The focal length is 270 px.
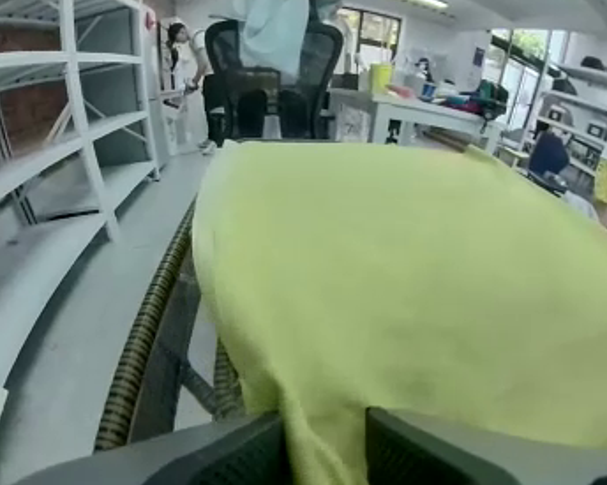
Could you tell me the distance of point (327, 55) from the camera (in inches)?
37.48

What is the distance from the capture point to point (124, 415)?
9.3cm

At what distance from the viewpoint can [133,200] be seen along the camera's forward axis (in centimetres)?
188.4

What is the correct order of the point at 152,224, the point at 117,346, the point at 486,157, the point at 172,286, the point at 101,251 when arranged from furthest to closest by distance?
the point at 152,224, the point at 101,251, the point at 117,346, the point at 486,157, the point at 172,286

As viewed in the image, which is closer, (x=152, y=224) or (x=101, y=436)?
(x=101, y=436)

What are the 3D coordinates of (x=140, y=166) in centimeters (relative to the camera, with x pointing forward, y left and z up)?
(204.8, 134.5, 65.8)

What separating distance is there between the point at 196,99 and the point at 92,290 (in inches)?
123.16

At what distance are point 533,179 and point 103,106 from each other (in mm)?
3689

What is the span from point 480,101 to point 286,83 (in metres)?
0.761

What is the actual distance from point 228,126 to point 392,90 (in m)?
0.701

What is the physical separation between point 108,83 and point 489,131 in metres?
2.588

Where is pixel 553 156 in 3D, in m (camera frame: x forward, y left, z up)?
(1.821, -2.214, 0.882)

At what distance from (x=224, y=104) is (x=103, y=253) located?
101.7 centimetres

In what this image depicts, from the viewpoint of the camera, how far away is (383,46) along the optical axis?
5137 mm

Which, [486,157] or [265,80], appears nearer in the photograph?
[486,157]

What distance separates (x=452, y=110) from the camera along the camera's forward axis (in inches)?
33.41

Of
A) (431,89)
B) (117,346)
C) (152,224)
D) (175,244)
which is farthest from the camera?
(152,224)

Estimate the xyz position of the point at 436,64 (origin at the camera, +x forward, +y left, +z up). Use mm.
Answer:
(5008, -2795, 4018)

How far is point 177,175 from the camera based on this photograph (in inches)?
92.18

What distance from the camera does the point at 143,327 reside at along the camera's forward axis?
13.4cm

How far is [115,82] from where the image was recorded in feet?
5.889

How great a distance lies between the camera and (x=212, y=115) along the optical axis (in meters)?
1.267
